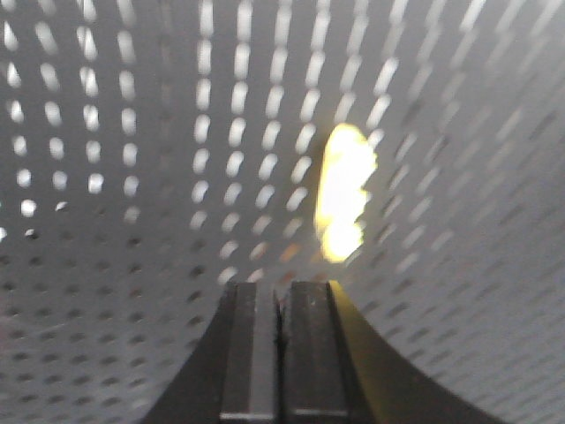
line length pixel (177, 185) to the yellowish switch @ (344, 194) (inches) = 3
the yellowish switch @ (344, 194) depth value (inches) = 7
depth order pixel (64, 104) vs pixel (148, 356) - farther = pixel (148, 356)
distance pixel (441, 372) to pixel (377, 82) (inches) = 7
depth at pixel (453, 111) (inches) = 8
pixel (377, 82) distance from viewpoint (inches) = 8
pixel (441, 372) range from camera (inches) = 11
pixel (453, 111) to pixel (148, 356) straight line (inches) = 8
